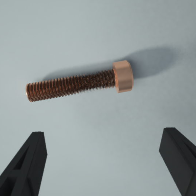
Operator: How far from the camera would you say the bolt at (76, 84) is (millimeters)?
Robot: 141 mm.
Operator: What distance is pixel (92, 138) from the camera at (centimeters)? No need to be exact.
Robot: 19 cm.
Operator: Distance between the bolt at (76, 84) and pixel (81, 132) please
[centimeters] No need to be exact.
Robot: 6 cm.
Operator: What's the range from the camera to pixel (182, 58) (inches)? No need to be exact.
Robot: 6 in.
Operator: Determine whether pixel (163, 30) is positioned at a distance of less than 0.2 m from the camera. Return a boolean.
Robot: True
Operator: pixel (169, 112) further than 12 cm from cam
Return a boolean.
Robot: True
